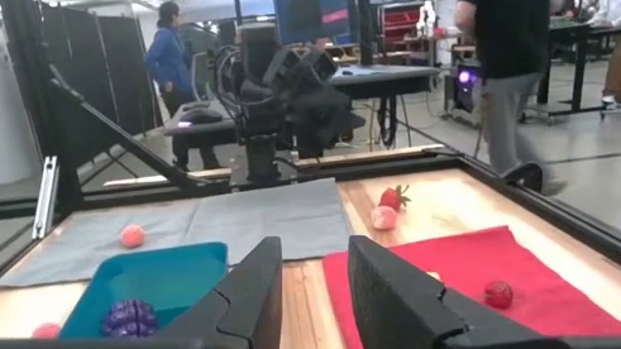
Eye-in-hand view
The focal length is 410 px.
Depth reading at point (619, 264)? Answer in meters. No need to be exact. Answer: Maybe 0.44 m.
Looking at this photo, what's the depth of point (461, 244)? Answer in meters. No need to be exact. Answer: Maybe 0.48 m.
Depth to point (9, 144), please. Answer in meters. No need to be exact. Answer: Roughly 3.43 m from the viewpoint.
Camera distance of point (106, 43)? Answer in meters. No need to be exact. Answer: Its depth is about 4.02 m.
